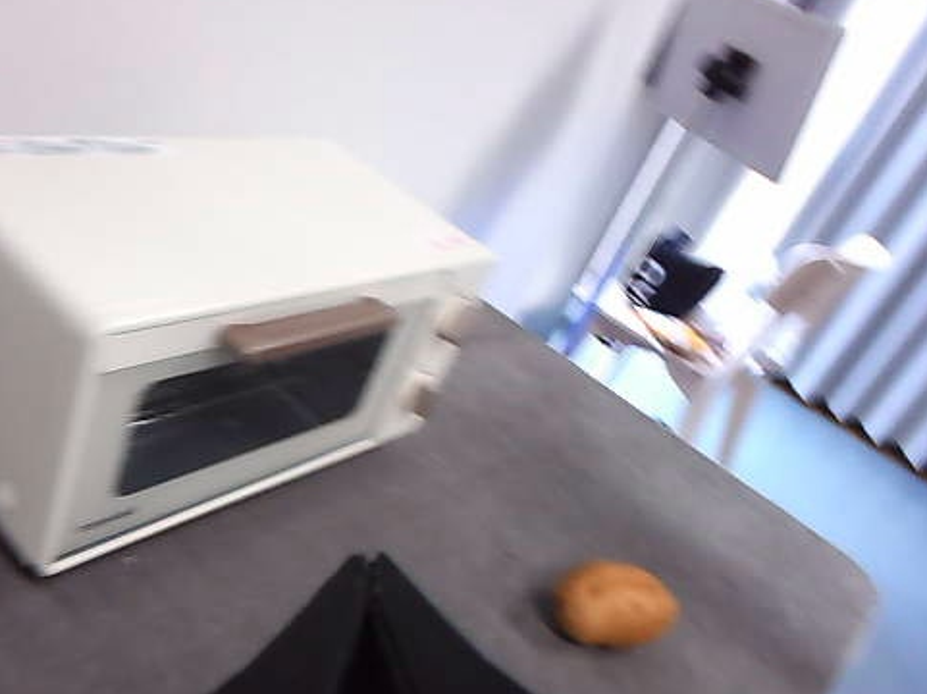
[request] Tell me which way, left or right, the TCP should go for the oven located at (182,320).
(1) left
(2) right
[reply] (1)
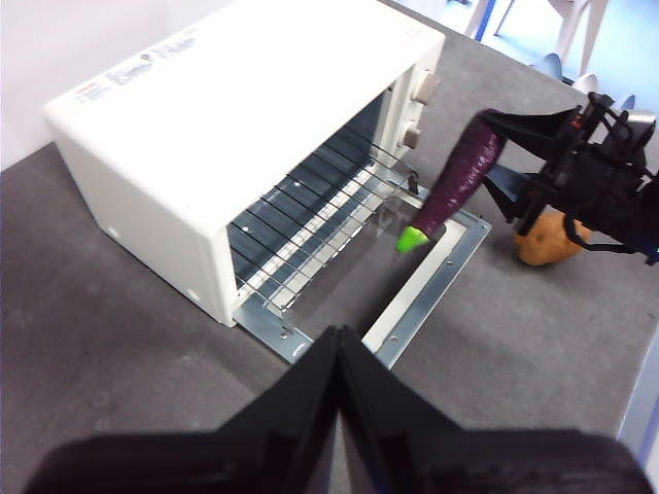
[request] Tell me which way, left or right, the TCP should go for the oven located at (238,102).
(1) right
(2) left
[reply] (2)
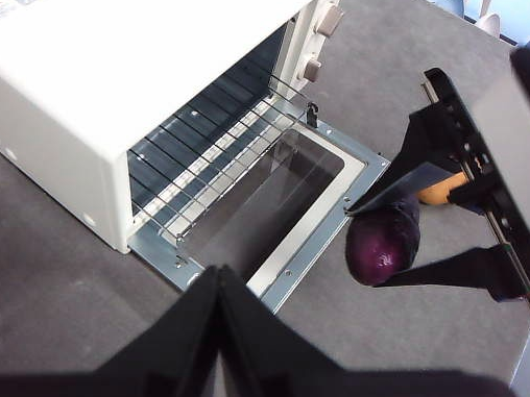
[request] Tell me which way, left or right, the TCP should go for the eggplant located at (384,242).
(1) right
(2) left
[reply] (1)
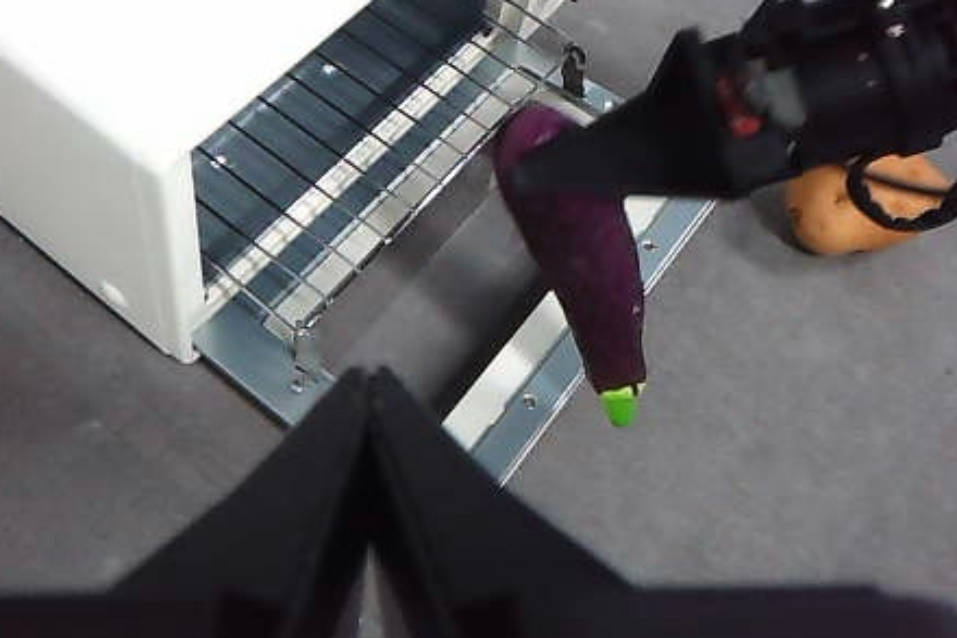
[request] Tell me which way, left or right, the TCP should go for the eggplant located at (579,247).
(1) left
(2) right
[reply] (2)
